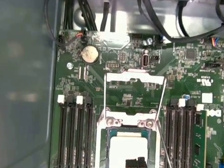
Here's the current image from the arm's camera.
From the surface at (164,66) to the cpu cover at (133,78) it is 4 cm.
The distance from the camera to the surface at (164,66) is 24 cm.
From the lens, the cpu cover at (133,78) is about 23 cm away.
Depth comparison of the surface at (25,90) and the surface at (171,49): the farther is the surface at (171,49).
The surface at (199,26) and the surface at (171,49) sit about 6 cm from each other.
